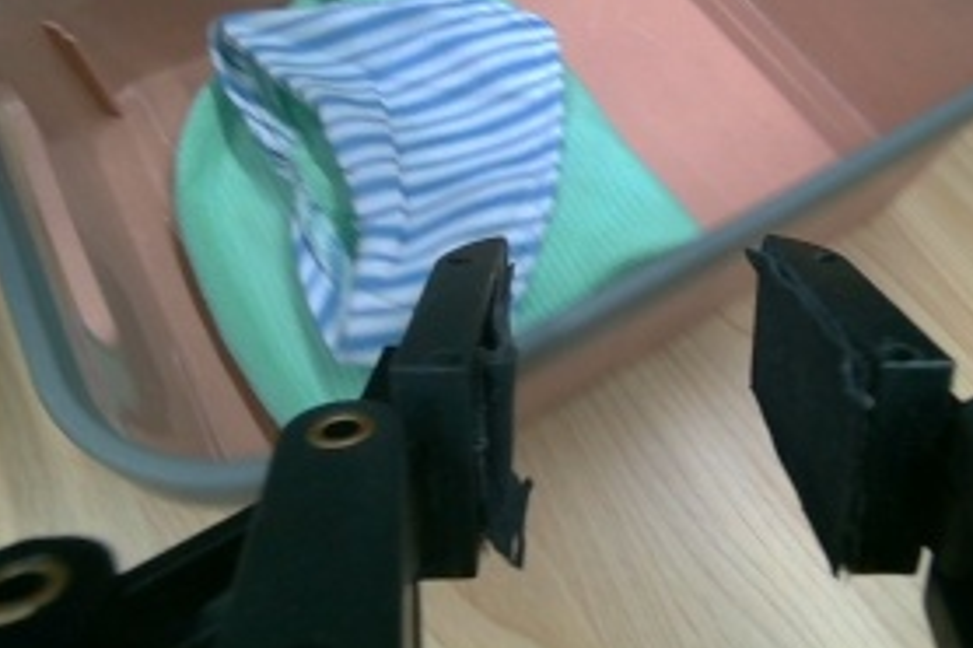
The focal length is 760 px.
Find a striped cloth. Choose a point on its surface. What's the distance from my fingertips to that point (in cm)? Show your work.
Where the fingertips would meet: at (629, 289), depth ≈ 11.2 cm
Striped cloth: at (425, 75), depth ≈ 25.1 cm
Ahead = object depth − fingertip depth = 25.1 − 11.2 = 13.9 cm
Right of the fingertips ≈ -5.6 cm
Down from the fingertips ≈ -6.2 cm
Straight-line distance = √(ahead² + right² + down²) = √(13.9² + (-5.6)² + (-6.2)²) = 16.2 cm
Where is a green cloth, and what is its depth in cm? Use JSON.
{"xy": [617, 222], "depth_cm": 23.0}
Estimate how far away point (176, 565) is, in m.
0.062
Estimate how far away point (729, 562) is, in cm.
21.2
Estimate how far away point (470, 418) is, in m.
0.072
